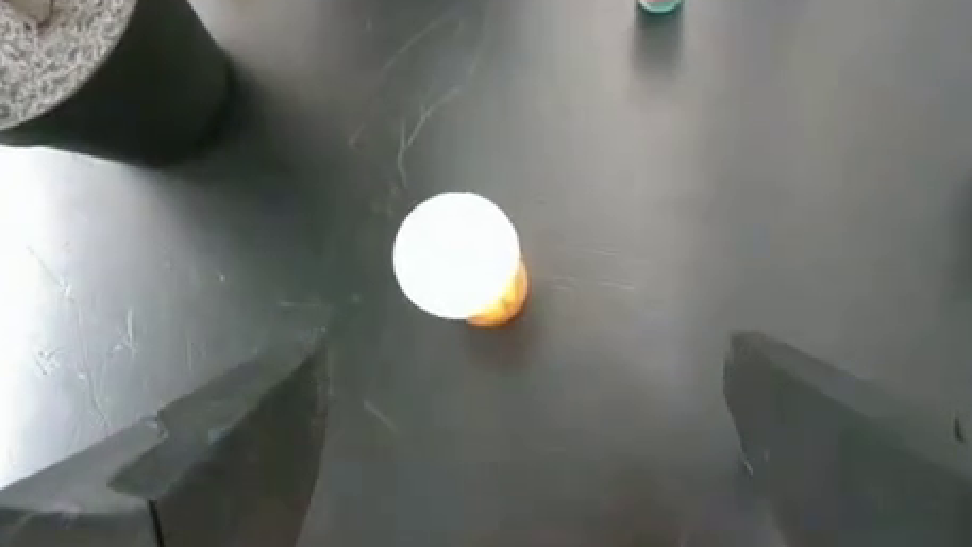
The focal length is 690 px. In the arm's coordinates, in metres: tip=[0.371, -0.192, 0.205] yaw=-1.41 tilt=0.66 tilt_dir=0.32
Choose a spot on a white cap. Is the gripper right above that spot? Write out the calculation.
White cap: at (462, 258)
Spot straight below the gripper: (555, 419)
Offset right in the image ≈ -0.030 m
Offset up in the image ≈ 0.054 m
Image right, in the arm's axes = (cos(yaw), sin(yaw)) = (cos(-1.41), sin(-1.41)) = (0.160, -0.987)
Image up, in the arm's axes = (-sin(yaw), cos(yaw)) = (0.987, 0.160)
Move = offset right × image right + offset up × image up = -0.030 × (0.160, -0.987) + 0.054 × (0.987, 0.160) = (0.048, 0.038) m
Target = tip + move = (0.371, -0.192) + (0.048, 0.038) = (0.419, -0.154) m
Distance to move = √(0.048² + 0.038²) = 0.061 m
Lined up (within 0.02 m)? 0.061 ≥ 0.02, so no
